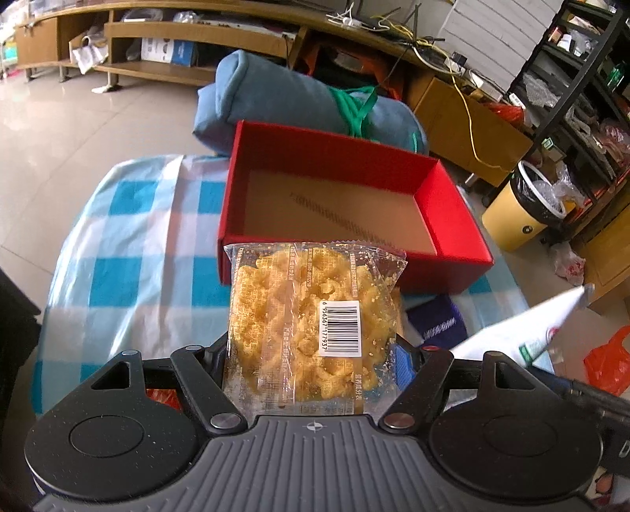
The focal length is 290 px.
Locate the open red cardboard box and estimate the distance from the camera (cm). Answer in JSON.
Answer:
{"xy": [453, 205], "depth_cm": 34.4}

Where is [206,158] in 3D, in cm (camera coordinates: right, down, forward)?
(-14.1, -14.0, 34.7)

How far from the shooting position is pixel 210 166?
1.121 feet

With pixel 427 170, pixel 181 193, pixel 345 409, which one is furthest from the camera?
pixel 427 170

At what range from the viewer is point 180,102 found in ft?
2.734

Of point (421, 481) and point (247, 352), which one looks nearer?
point (421, 481)

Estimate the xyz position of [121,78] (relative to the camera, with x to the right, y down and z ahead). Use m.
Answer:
(-0.783, -0.760, 0.812)

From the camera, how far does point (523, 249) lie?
997 millimetres

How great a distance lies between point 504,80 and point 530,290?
87.2 centimetres

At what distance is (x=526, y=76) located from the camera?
0.801m

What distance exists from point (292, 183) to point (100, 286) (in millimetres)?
256

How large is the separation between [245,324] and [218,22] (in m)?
0.922

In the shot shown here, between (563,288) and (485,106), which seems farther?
(563,288)

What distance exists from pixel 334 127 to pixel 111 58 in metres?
0.993

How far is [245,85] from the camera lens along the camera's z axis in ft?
1.004

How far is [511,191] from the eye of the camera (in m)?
0.827

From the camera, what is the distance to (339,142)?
0.344 meters

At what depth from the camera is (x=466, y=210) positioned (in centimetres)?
32.1

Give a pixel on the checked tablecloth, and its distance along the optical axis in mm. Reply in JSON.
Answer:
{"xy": [130, 252], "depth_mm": 254}
